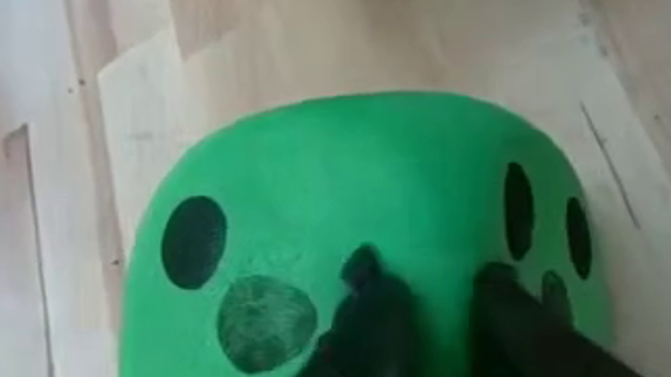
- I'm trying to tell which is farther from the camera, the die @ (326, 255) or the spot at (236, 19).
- That's the spot at (236, 19).
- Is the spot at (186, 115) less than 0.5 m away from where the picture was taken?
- yes
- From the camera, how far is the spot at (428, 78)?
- About 0.193 m.
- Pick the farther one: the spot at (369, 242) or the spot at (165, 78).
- The spot at (165, 78) is the farther one.
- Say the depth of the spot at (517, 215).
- It's 0.114 m away.
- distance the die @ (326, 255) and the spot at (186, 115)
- About 0.146 m.
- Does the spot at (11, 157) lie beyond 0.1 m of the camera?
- yes
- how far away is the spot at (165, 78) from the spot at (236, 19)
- The distance is about 0.035 m.
